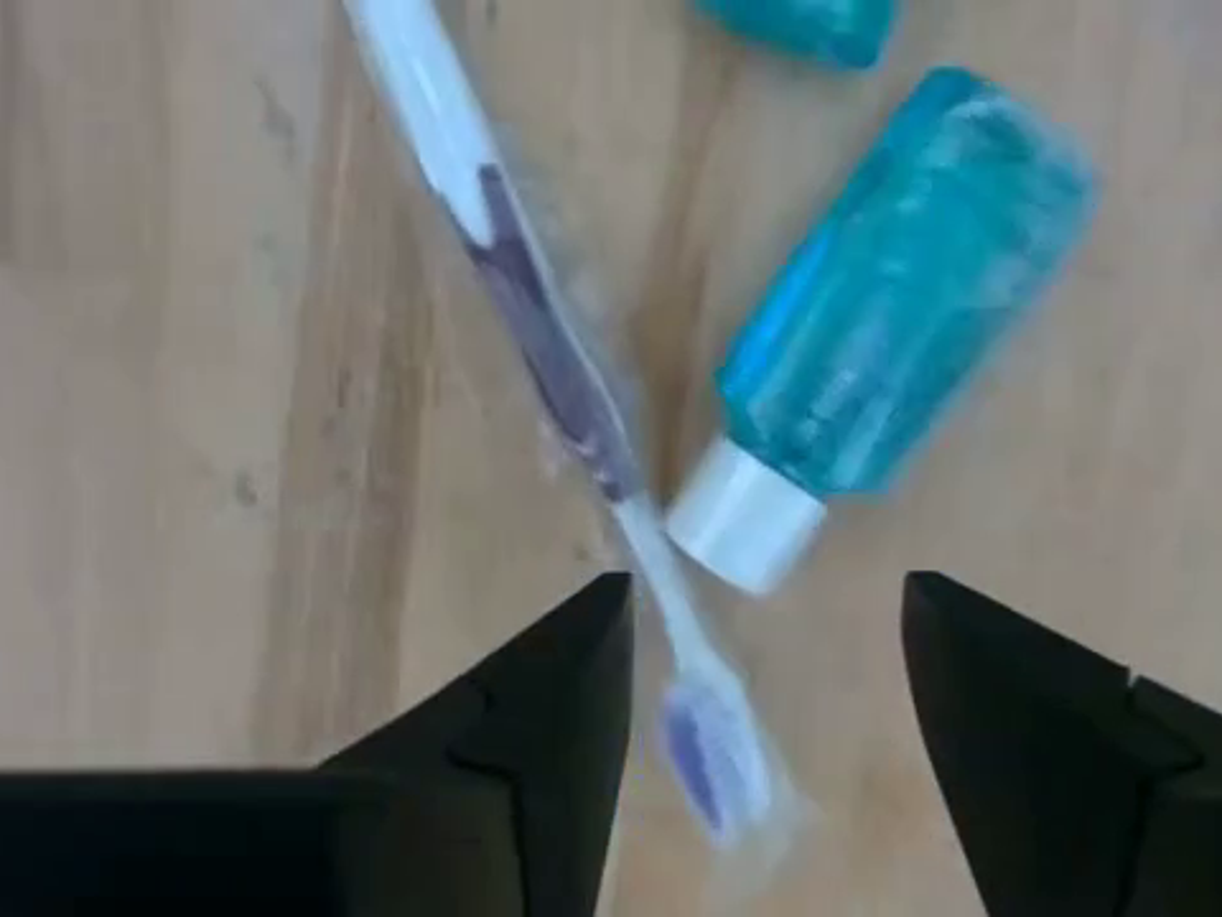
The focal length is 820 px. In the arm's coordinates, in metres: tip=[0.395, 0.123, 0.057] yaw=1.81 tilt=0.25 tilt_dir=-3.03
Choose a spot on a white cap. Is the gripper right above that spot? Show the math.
White cap: pixel (744, 518)
Going straight down, the gripper lands at: (742, 544)
Error right in the image ≈ 0.000 m
Error up in the image ≈ 0.005 m
Image right, in the arm's axes = (cos(yaw), sin(yaw)) = (cos(1.81), sin(1.81)) = (-0.237, 0.972)
Image up, in the arm's axes = (-sin(yaw), cos(yaw)) = (-0.972, -0.237)
Move = error right · image right + error up · image up = 0.000 · (-0.237, 0.972) + 0.005 · (-0.972, -0.237) = (-0.005, -0.001) m
Goal = tip + move = (0.395, 0.123) + (-0.005, -0.001) = (0.390, 0.122) m
Length of the move = √((-0.005)² + (-0.001)²) = 0.005 m
Lined up (within 0.02 m)? 0.005 < 0.02, so yes
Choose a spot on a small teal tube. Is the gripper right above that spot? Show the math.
Small teal tube: pixel (925, 263)
Going straight down, the gripper lands at: (742, 544)
Error right in the image ≈ 0.030 m
Error up in the image ≈ 0.049 m
Image right, in the arm's axes = (cos(yaw), sin(yaw)) = (cos(1.81), sin(1.81)) = (-0.237, 0.972)
Image up, in the arm's axes = (-sin(yaw), cos(yaw)) = (-0.972, -0.237)
Move = error right · image right + error up · image up = 0.030 · (-0.237, 0.972) + 0.049 · (-0.972, -0.237) = (-0.055, 0.018) m
Goal = tip + move = (0.395, 0.123) + (-0.055, 0.018) = (0.340, 0.141) m
Length of the move = √((-0.055)² + 0.018²) = 0.058 m
Lined up (within 0.02 m)? 0.058 ≥ 0.02, so no
